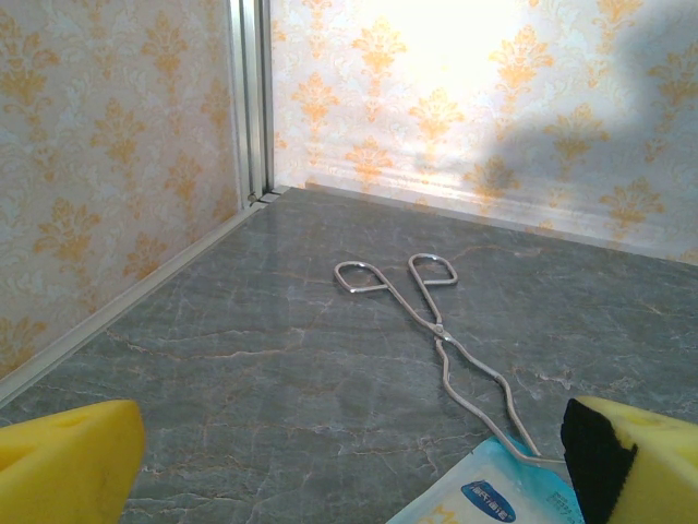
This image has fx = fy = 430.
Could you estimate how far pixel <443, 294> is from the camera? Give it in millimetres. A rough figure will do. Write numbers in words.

Three hundred forty-six millimetres.

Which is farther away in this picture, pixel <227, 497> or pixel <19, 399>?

Pixel <19, 399>.

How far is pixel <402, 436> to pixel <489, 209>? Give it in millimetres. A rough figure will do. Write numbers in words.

Three hundred thirty-one millimetres.

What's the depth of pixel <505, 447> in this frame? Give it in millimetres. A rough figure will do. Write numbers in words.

Two hundred twenty-one millimetres.

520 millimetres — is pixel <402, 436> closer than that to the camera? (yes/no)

Yes.

